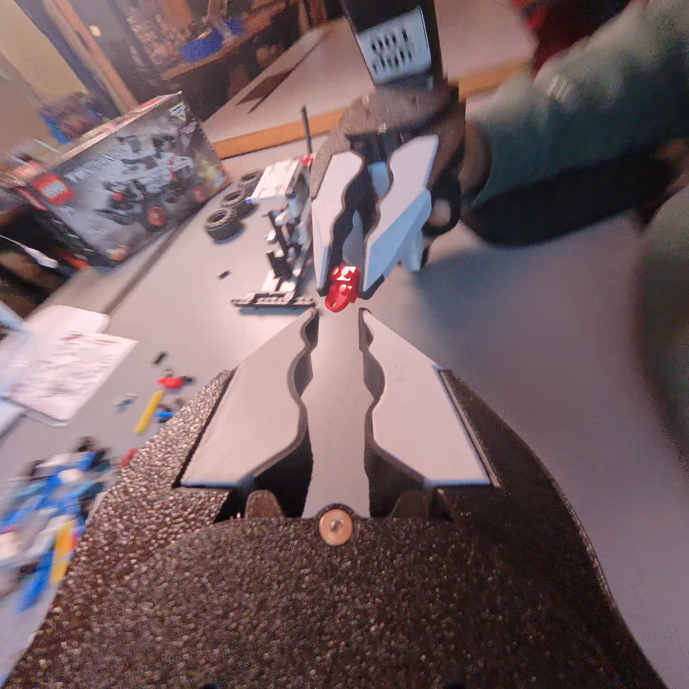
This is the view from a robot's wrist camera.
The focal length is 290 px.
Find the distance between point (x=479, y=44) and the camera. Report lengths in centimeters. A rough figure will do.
About 53 centimetres
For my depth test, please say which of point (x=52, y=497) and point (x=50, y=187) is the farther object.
Point (x=50, y=187)
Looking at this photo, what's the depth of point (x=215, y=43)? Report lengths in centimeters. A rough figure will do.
About 239 centimetres
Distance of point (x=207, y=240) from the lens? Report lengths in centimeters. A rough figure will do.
About 45 centimetres
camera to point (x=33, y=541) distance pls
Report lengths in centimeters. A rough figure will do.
About 22 centimetres
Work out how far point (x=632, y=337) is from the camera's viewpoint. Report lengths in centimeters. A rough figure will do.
About 20 centimetres
